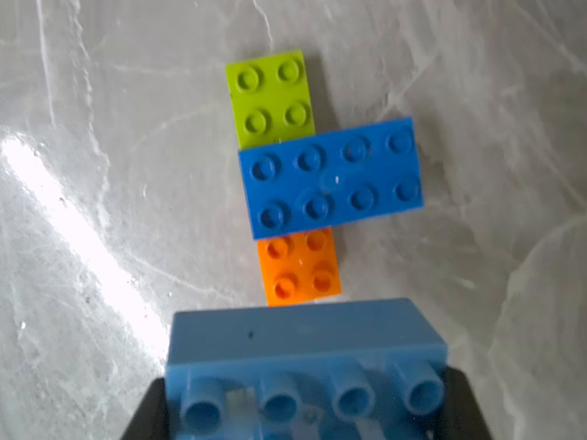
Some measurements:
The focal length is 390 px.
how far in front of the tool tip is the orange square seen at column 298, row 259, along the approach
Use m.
approx. 0.069 m
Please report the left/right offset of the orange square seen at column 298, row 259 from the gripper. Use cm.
1.5 cm right
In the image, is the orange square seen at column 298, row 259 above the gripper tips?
yes
